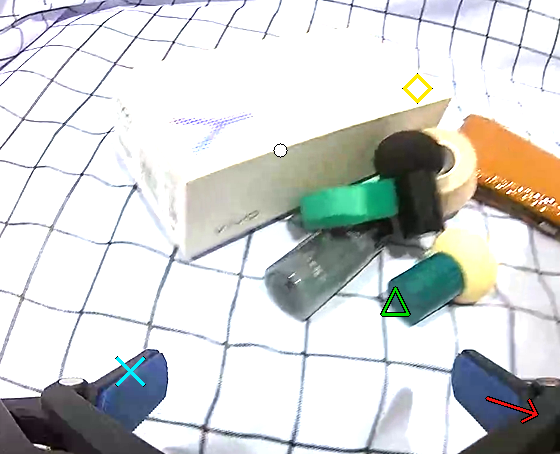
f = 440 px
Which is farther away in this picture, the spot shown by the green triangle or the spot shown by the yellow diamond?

It would be the spot shown by the yellow diamond.

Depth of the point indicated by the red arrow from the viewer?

Maybe 7.1 centimetres.

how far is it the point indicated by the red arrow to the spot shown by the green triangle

About 12.5 centimetres.

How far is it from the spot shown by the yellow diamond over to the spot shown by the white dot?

My estimate is 11.1 centimetres.

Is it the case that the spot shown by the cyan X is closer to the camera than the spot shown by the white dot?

Yes

